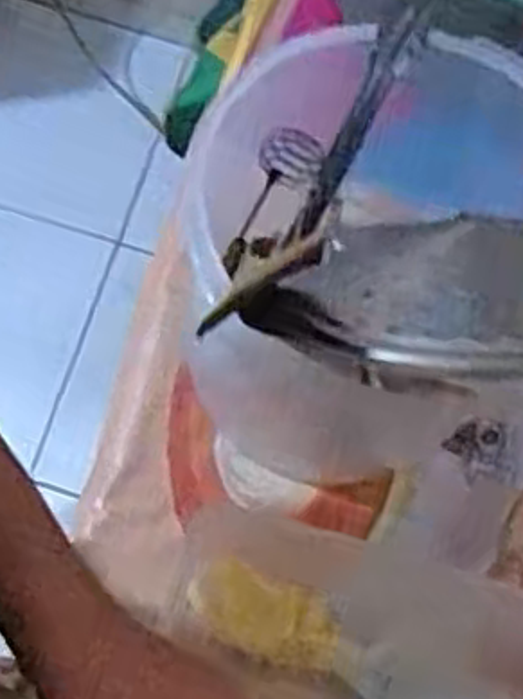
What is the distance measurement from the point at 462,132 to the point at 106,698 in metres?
0.447

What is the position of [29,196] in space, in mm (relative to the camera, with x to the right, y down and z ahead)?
(-373, -246, 1752)

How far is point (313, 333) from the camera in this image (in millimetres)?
514

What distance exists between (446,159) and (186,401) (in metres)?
0.253

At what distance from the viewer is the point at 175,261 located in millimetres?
847

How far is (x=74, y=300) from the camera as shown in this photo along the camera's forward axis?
5.648ft

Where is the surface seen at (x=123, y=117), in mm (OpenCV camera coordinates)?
(-217, -363, 1716)

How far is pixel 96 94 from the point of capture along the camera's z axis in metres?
1.725

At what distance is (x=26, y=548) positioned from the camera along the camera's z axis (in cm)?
46.4

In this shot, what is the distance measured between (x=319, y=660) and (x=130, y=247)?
1086 millimetres

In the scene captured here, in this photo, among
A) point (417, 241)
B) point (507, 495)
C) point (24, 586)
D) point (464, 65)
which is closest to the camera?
point (24, 586)

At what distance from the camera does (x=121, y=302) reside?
170.2cm

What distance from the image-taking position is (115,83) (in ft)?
5.628

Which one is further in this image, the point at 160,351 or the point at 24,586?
the point at 160,351

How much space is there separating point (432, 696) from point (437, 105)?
1.258ft

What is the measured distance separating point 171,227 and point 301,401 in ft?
0.539

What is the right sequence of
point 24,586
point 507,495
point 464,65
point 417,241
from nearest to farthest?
point 24,586 < point 417,241 < point 464,65 < point 507,495

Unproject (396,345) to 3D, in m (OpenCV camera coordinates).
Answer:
(0.058, -0.002, 0.489)

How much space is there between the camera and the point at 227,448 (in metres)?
0.795

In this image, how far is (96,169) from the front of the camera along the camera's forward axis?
1.731 meters

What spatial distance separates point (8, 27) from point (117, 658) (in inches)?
59.24

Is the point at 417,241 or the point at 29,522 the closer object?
the point at 29,522

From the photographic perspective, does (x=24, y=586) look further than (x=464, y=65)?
No
